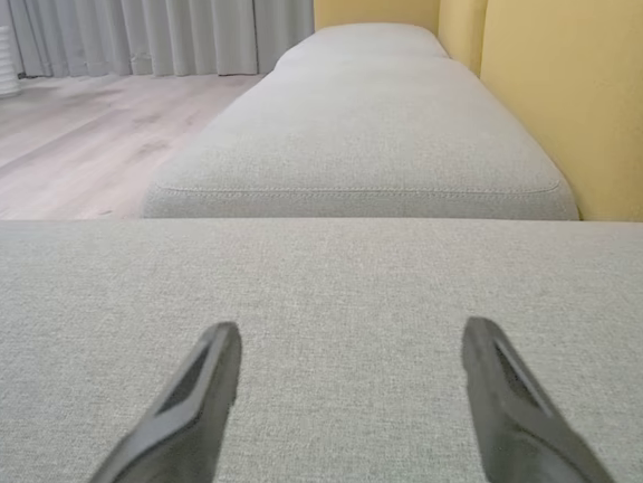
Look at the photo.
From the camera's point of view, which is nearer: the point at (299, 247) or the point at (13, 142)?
The point at (299, 247).
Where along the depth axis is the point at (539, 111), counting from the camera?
Roughly 94.7 centimeters.
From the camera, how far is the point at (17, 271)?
Roughly 38.6 centimeters.
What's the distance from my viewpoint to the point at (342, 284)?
Roughly 35.1 centimeters.
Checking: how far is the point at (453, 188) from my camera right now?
Roughly 67.4 centimeters.
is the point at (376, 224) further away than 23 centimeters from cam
Yep.
